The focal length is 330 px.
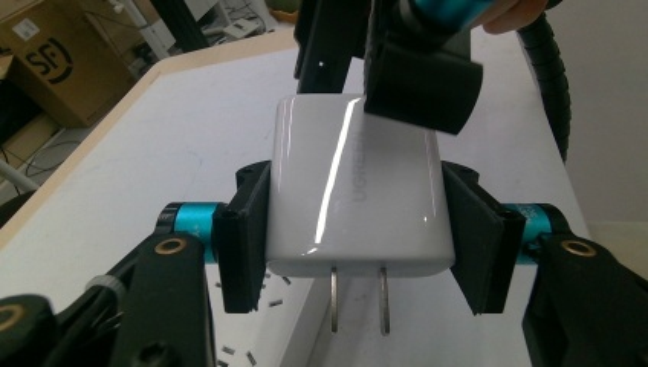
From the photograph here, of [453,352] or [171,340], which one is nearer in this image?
[171,340]

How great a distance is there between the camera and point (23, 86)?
77.07 inches

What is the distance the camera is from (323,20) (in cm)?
13.5

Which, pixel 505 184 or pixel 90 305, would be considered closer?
pixel 90 305

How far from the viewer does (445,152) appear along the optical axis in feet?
0.819

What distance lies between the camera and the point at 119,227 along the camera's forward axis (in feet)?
1.002

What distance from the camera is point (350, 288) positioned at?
0.200 metres

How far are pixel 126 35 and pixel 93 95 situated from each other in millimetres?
557

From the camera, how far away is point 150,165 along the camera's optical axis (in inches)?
14.19

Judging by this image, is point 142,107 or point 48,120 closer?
point 142,107

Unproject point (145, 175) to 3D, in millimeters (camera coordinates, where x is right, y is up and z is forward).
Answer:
(-189, 9, 351)

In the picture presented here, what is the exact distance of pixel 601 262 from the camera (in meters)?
0.064

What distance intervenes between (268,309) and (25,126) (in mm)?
2624

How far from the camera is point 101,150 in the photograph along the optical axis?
0.419m

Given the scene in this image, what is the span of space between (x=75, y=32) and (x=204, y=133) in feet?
7.719

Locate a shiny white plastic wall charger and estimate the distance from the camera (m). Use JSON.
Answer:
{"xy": [355, 190], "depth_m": 0.092}

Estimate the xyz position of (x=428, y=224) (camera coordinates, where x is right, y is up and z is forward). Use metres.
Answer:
(0.028, -0.011, 0.088)

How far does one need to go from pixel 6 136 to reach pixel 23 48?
1.769ft
